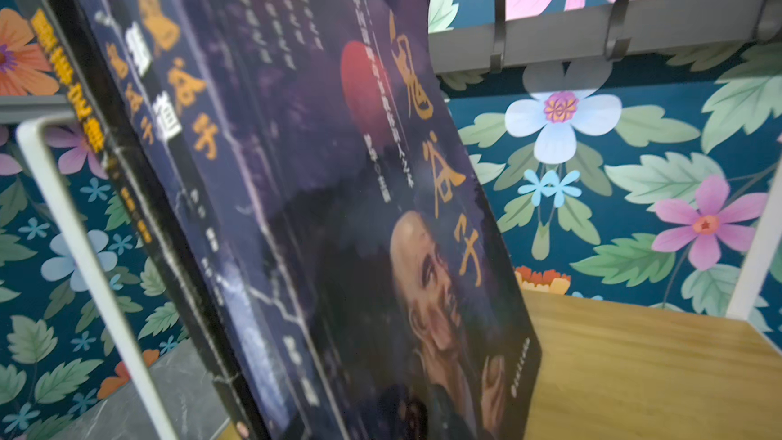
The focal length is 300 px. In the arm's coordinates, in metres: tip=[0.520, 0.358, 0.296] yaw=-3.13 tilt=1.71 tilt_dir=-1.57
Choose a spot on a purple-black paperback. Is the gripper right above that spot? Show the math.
Purple-black paperback: pixel (388, 246)
Going straight down, the gripper lands at: (370, 399)
Offset right in the image ≈ 0.009 m
Offset up in the image ≈ 0.022 m
Image right, in the arm's axes = (cos(yaw), sin(yaw)) = (cos(-3.13), sin(-3.13)) = (-1.000, -0.012)
Image up, in the arm's axes = (-sin(yaw), cos(yaw)) = (0.012, -1.000)
Move = offset right × image right + offset up × image up = 0.009 × (-1.000, -0.012) + 0.022 × (0.012, -1.000) = (-0.009, -0.022) m
New position = tip + move = (0.520, 0.358) + (-0.009, -0.022) = (0.511, 0.336) m
Length of the move = √((-0.009)² + (-0.022)²) = 0.024 m
Lined up (within 0.02 m)? 0.024 ≥ 0.02, so no
